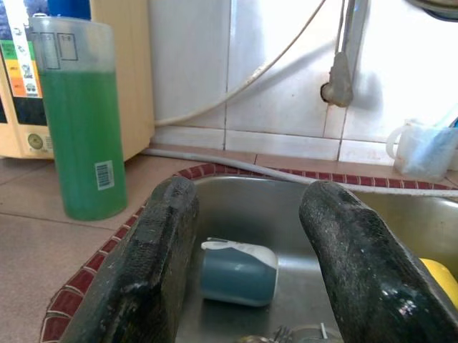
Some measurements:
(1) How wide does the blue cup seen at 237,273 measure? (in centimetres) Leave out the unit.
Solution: 9.3
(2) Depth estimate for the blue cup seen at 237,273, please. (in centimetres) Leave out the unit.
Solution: 35.4
